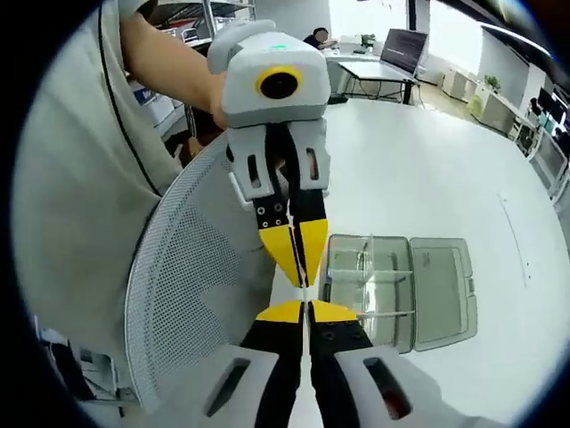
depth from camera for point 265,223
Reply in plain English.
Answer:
In this image, the depth of point 265,223 is roughly 124 mm.
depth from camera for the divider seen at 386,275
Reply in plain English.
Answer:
In this image, the depth of the divider seen at 386,275 is roughly 228 mm.
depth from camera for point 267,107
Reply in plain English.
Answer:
In this image, the depth of point 267,107 is roughly 108 mm.
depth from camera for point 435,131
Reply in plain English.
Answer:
In this image, the depth of point 435,131 is roughly 465 mm.
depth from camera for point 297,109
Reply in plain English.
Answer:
In this image, the depth of point 297,109 is roughly 117 mm.
